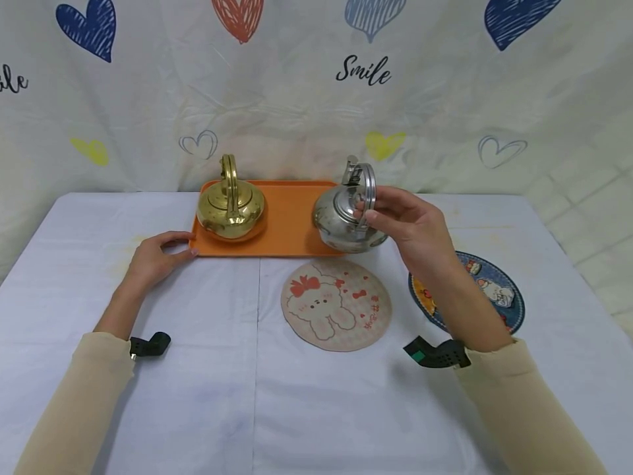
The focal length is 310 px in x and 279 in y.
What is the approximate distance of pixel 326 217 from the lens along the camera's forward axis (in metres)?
0.498

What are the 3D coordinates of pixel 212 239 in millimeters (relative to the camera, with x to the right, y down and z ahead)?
(-194, 4, 561)

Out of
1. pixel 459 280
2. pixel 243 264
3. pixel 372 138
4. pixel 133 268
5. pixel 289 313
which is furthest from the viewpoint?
pixel 372 138

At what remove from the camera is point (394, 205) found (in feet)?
1.383

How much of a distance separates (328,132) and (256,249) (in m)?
0.283

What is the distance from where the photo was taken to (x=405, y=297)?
0.536 meters

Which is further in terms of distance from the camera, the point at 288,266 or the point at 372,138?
the point at 372,138

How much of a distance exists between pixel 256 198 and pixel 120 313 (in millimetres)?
294

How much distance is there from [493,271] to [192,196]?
0.605 metres

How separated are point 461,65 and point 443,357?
468mm

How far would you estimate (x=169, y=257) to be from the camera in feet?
1.548

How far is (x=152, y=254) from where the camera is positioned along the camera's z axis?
0.457 meters

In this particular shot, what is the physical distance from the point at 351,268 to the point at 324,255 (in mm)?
54

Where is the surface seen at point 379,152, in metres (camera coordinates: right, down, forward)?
(0.124, -0.191, 0.652)

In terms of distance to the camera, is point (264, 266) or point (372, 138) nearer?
point (264, 266)

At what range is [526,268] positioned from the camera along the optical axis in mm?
603

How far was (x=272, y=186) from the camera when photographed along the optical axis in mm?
663

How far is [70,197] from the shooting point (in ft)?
1.952

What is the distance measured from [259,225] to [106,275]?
0.300 metres

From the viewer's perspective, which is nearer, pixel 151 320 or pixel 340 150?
pixel 151 320

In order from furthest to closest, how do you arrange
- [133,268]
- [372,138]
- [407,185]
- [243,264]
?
1. [407,185]
2. [372,138]
3. [243,264]
4. [133,268]

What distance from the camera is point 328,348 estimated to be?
0.470m

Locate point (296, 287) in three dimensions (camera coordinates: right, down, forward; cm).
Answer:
(-3.4, 9.5, 52.9)
